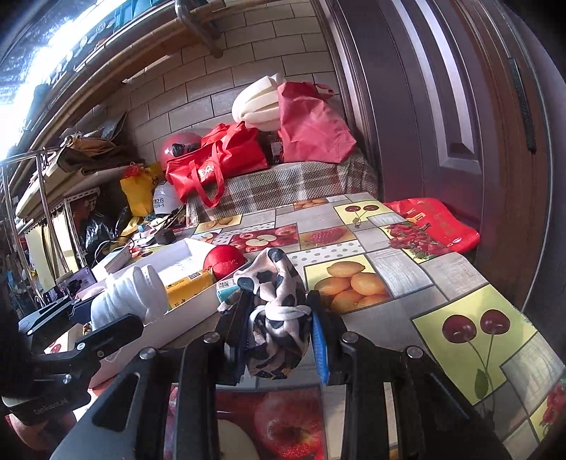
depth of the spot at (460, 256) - 0.231 m
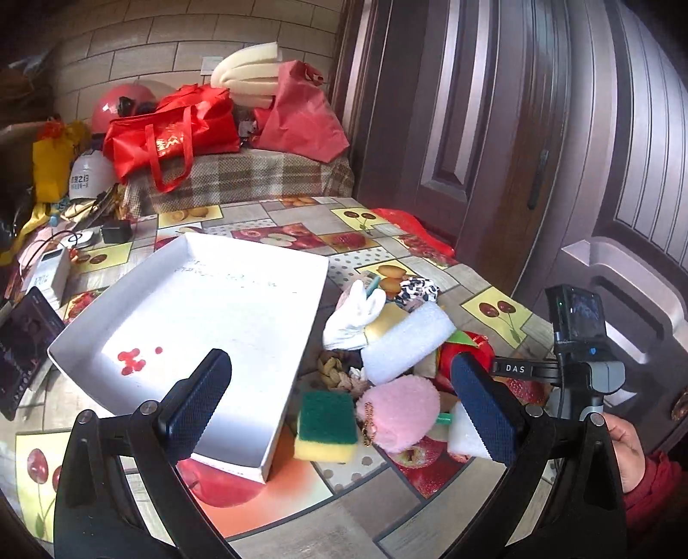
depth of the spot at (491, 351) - 0.249 m
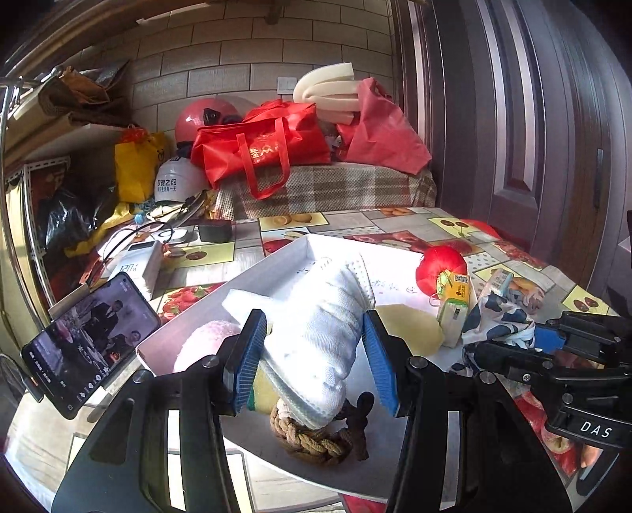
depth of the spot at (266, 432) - 0.135 m
